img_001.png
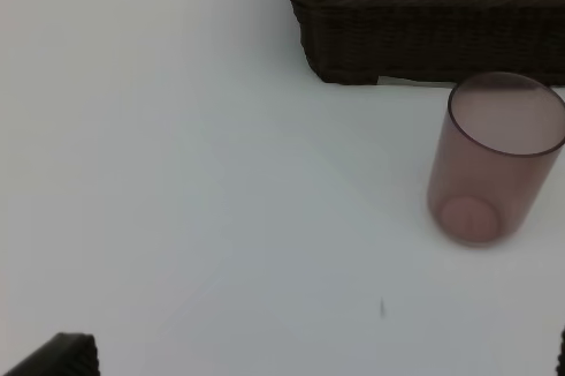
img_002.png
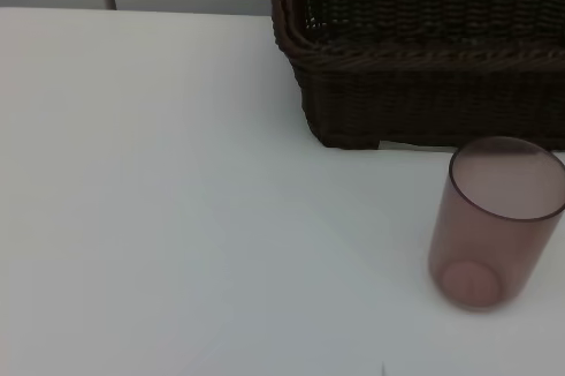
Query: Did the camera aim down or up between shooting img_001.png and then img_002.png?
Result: up
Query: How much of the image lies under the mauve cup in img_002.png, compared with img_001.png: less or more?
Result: less
